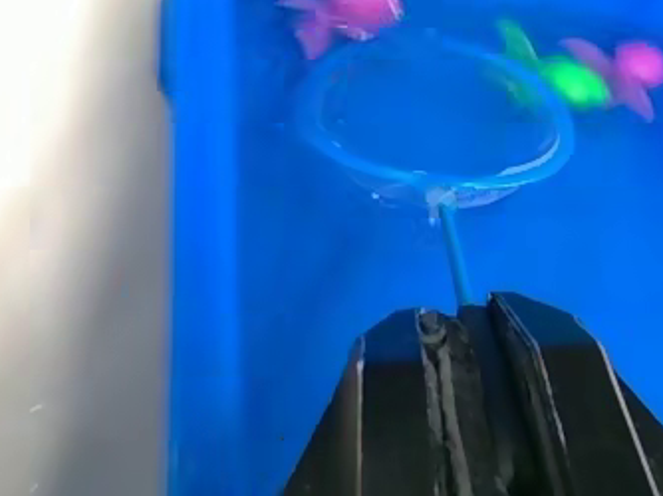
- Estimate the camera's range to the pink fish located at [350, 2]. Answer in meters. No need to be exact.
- 0.23 m.
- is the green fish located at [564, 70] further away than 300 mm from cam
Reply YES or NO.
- NO.
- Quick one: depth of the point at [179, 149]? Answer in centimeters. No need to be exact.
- The point at [179, 149] sits about 13 cm away.
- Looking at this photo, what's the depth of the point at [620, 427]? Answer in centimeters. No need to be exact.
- The point at [620, 427] sits about 6 cm away.
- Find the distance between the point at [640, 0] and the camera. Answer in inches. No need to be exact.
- Maybe 10 in.
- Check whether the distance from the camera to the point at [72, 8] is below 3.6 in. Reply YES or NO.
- NO.
